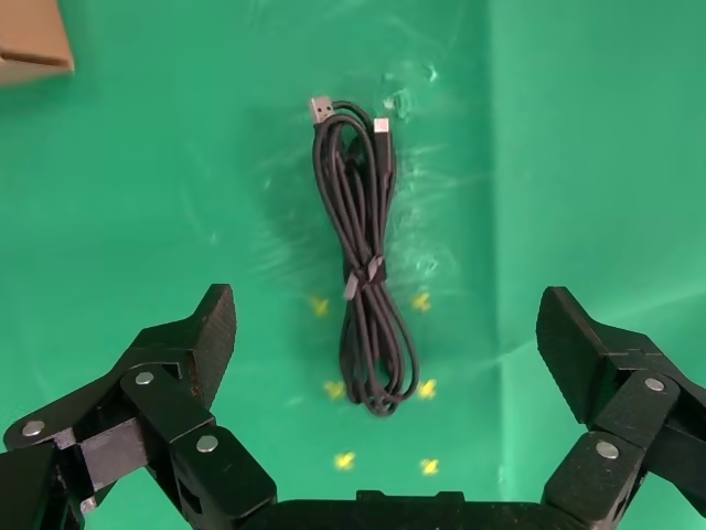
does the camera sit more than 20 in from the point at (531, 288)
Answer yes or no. no
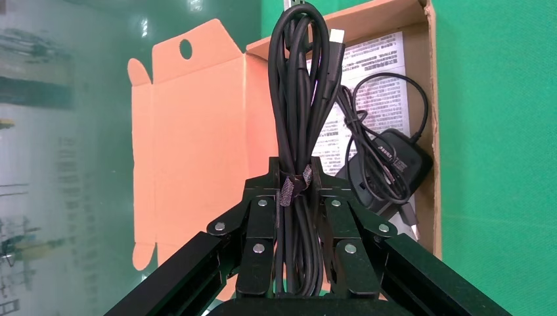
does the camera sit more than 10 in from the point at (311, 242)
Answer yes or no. no
